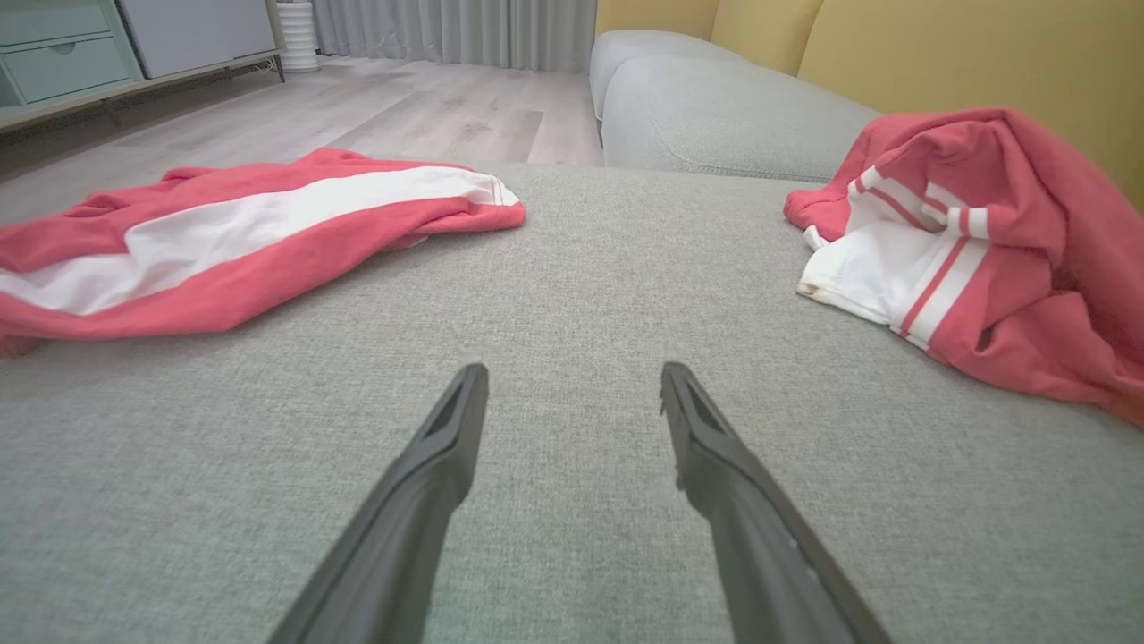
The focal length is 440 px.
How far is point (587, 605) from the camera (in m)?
0.123
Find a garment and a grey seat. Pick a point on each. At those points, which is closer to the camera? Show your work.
Garment: pixel (975, 229), depth ≈ 18.7 cm
Grey seat: pixel (717, 117), depth ≈ 68.0 cm
Compare the depths: 18.7 < 68.0
Answer: garment
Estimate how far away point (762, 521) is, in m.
0.066
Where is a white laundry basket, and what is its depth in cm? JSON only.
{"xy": [304, 41], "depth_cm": 250.9}
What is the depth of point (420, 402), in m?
0.166
